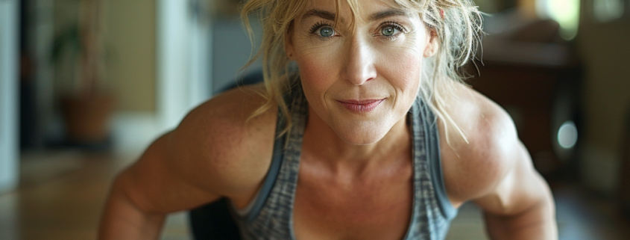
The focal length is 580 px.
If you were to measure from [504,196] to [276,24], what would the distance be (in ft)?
1.76

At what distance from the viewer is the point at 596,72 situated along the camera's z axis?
2.65 metres

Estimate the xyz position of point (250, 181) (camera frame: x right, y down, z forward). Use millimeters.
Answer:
(-107, 102, 978)

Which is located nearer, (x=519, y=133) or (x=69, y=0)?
(x=519, y=133)

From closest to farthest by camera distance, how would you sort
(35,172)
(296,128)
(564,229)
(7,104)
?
(296,128), (564,229), (7,104), (35,172)

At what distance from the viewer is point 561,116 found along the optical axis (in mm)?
2863

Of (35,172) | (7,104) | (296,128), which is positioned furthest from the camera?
(35,172)

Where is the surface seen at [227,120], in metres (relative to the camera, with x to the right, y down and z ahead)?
(-0.15, 0.00, 0.97)

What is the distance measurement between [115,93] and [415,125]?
11.2 ft

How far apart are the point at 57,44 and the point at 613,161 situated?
3003 mm

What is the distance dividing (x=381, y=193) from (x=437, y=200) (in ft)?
0.32

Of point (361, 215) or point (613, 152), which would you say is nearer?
point (361, 215)

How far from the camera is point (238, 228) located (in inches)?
53.3

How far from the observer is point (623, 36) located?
2.43m

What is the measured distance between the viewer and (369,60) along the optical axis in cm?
81

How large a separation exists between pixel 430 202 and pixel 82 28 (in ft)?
10.1

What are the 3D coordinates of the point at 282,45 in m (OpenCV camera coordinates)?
(-0.05, -0.12, 0.93)

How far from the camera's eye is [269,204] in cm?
102

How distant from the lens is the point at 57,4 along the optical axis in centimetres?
373

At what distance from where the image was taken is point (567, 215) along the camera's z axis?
6.70 ft

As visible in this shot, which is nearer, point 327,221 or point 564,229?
point 327,221

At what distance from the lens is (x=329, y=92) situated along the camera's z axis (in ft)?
2.74

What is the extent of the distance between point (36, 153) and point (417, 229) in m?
2.74
